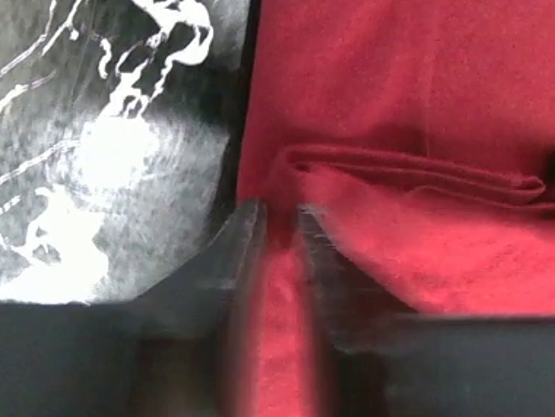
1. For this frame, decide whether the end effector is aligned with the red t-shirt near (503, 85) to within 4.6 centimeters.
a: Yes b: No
b
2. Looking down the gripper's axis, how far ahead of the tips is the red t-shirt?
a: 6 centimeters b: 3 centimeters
a
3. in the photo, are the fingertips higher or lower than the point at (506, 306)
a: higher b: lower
a
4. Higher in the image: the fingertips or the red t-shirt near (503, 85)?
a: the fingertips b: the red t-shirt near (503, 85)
b
